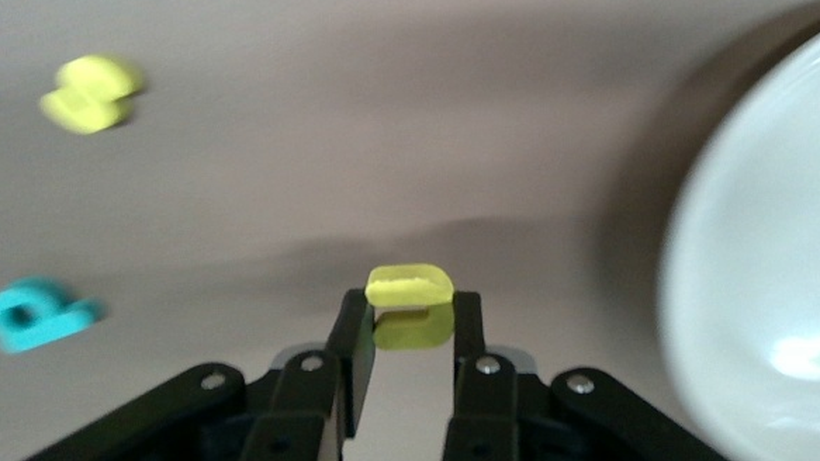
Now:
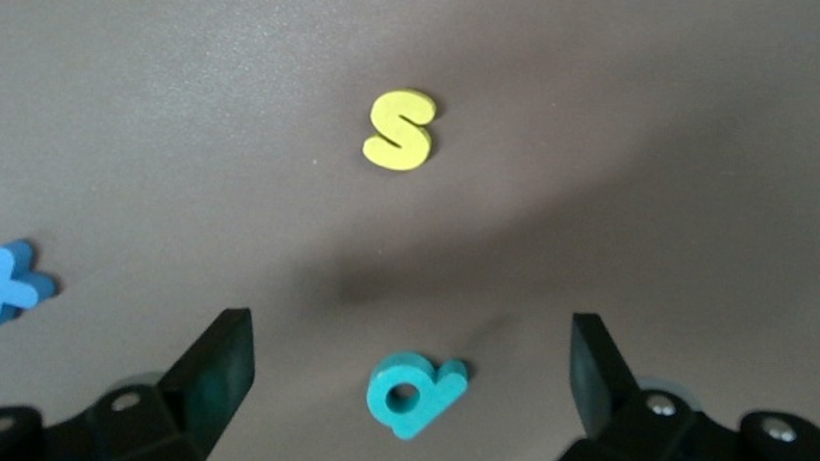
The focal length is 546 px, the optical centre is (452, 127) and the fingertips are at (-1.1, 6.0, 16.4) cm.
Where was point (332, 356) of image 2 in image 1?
out of view
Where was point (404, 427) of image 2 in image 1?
[15, 342]
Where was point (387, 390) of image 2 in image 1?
[5, 307]
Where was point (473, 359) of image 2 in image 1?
[109, 305]
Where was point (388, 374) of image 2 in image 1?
[8, 295]
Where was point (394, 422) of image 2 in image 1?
[6, 335]
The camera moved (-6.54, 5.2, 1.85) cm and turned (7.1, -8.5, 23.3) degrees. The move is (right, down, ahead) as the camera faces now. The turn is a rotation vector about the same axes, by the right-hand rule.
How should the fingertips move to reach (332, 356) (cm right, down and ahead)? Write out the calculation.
Match in image 1: out of view, so can't triangulate
Depth ~ 18.6 cm
Right of the camera = (x - centre x) * depth / focal length = (332 - 452) * 18.6 / 546 = -4.1 cm
Down from the camera = (y - centre y) * depth / focal length = (356 - 127) * 18.6 / 546 = 7.8 cm
Offset = (right, down, depth) - fingertips = (-4.1, 7.8, 18.6) - (-1.1, 6.0, 16.4) = (-3.0, 1.8, 2.2) cm
Between the fingers? no
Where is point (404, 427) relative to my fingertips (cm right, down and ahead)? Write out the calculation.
Match in image 1: (15, 342)
Lens distortion: small
Without the rotation = (15, 342) rotated by (-7.1, 8.5, -23.3) degrees = (234, 540)
Disparity in x = 234 - 404 = -170 px
Pixels from centre = 234 - 452 = -218 px
Depth = (focal length * move right - pixels from centre * move ahead) / disparity = (546 * (-6.54) - (-218) * 1.85) / (-170) = (-3570.84 - (-403.3)) / (-170) = -3167.54 / (-170) = 18.6 cm
Right of the camera ~ -1.6 cm
Down from the camera ~ 10.4 cm
Offset = (right, down, depth) - fingertips = (-1.6, 10.4, 18.6) - (-1.1, 6.0, 16.4) = (-0.5, 4.4, 2.2) cm
Between the fingers? no
